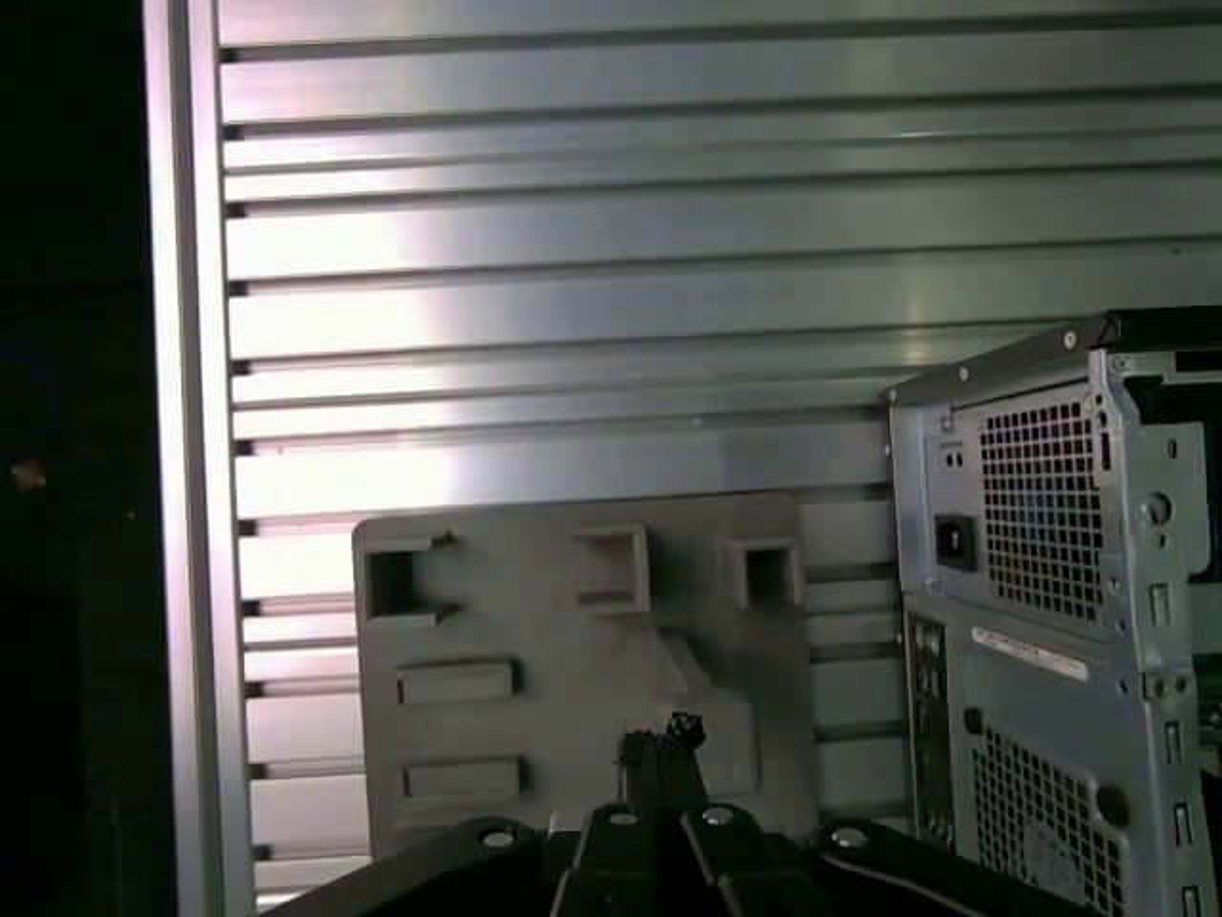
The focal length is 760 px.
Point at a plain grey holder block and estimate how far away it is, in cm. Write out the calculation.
Pixel: (499, 707)
Opposite edges: (362, 685), (808, 662)
Apparent size = √((808 − 362)² + (685 − 662)²) = 447 px
Real size ≈ 21.6 cm
Distance = focal length × real size ÷ apparent size = 760 × 21.6 ÷ 447 = 36.7 cm
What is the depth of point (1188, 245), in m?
0.385
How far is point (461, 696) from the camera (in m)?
0.353
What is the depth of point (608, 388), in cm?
37.6
